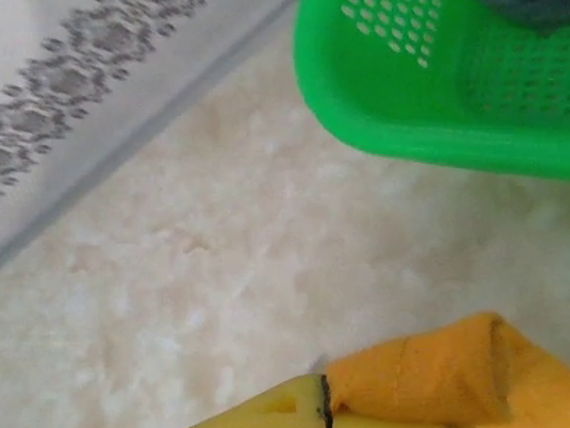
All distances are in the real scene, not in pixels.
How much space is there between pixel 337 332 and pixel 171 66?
0.264 meters

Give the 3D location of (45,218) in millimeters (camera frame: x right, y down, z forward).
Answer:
(-241, 4, 594)

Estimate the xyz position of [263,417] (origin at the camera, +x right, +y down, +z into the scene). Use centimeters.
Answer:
(-0.3, 2.7, 7.8)

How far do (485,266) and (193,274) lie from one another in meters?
0.226

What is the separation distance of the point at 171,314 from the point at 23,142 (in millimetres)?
213

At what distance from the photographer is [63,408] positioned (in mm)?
516

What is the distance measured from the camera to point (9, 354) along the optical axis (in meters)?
0.590

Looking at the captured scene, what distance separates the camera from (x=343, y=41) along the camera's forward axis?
0.271 meters

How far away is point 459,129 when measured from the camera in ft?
0.701

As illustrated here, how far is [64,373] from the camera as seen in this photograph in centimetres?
52.4

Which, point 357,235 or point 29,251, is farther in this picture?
point 29,251

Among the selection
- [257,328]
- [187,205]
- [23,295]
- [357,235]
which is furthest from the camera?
[23,295]

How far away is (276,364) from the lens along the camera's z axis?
0.372m

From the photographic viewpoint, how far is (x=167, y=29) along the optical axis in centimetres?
44.1

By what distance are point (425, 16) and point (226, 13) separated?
188mm

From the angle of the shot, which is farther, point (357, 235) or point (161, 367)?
point (161, 367)

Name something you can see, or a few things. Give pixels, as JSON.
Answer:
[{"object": "cloth", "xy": [457, 375]}]

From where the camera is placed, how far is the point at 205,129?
45.8 centimetres
